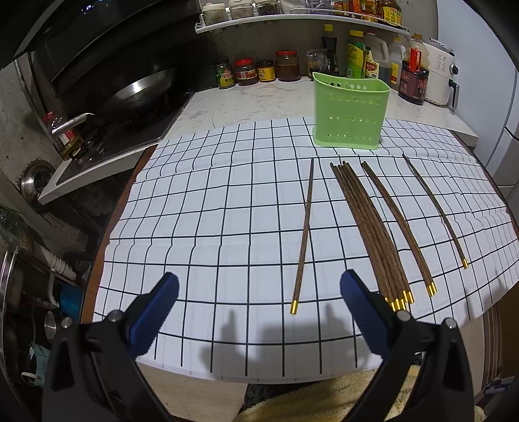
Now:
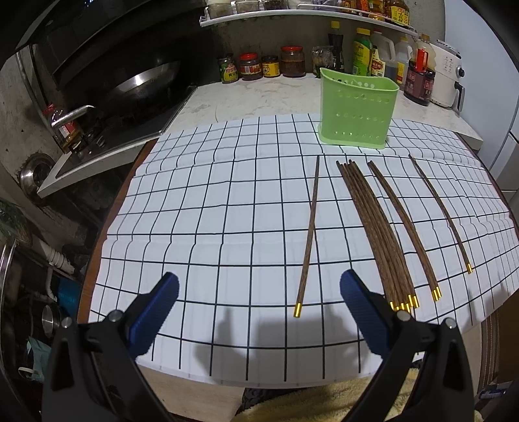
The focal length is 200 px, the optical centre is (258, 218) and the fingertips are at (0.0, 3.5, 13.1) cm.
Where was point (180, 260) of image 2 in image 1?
[181, 262]
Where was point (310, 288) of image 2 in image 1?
[305, 286]
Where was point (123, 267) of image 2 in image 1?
[126, 270]
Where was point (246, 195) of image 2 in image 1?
[243, 199]
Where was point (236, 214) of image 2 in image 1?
[233, 217]
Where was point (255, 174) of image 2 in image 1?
[251, 177]
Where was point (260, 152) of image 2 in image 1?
[256, 156]
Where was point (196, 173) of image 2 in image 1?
[195, 178]
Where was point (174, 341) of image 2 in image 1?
[175, 340]
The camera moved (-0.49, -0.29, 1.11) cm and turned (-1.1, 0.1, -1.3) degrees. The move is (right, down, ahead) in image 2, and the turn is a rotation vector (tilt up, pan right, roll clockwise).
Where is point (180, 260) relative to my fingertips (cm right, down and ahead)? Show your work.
Match in image 1: (181, 262)
Lens distortion: small
Corrected for the turn = (181, 262) rotated by (1.1, -0.1, 1.3) degrees = (180, 256)
Shift in y = 256 - 260 = -4 px, too small to triangulate
Depth by eye ≈ 24.6 cm
Right of the camera ≈ -10.3 cm
Down from the camera ≈ 5.5 cm
From the fingertips = (right, down, depth) - fingertips = (-10.3, 5.5, 24.6) - (0.0, 3.5, 13.1) = (-10.3, 2.0, 11.5) cm
If I closed now, would that point be between the fingertips? no
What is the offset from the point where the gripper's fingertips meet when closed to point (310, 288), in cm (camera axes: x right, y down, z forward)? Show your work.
Match in image 1: (305, 286)
Lens distortion: small
Corrected for the turn = (305, 286) rotated by (1.1, -0.1, 1.3) degrees = (303, 283)
Shift in x = 303 - 310 = -7 px, too small to triangulate
Depth by eye ≈ 20.9 cm
Right of the camera ≈ 5.7 cm
Down from the camera ≈ 7.8 cm
From the fingertips = (right, down, depth) - fingertips = (5.7, 7.8, 20.9) - (0.0, 3.5, 13.1) = (5.7, 4.3, 7.8) cm
If I closed now, would that point be between the fingertips? no
